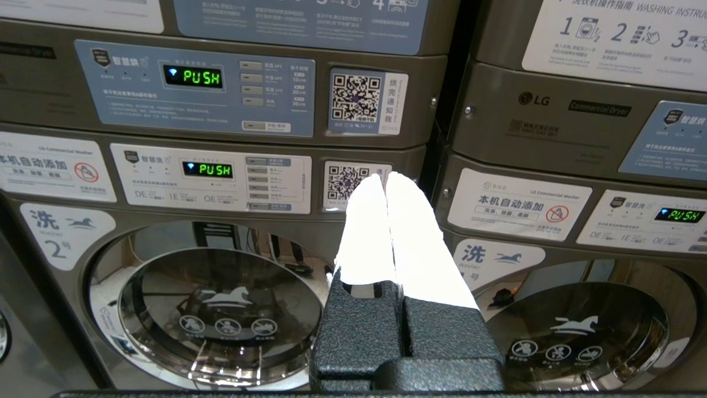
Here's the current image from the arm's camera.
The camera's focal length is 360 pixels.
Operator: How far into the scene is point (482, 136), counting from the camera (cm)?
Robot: 50.1 centimetres
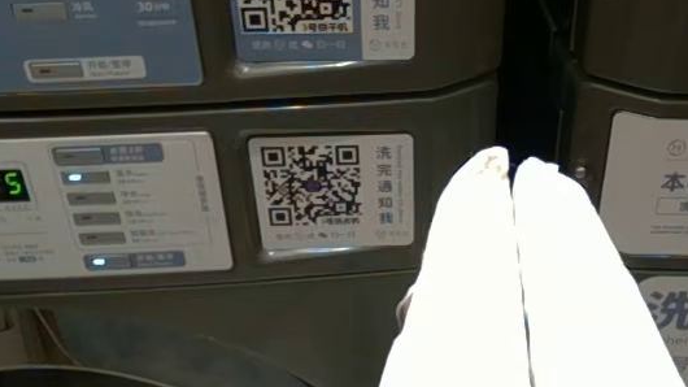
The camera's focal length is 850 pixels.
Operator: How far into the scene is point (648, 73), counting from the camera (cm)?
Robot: 49.9 centimetres
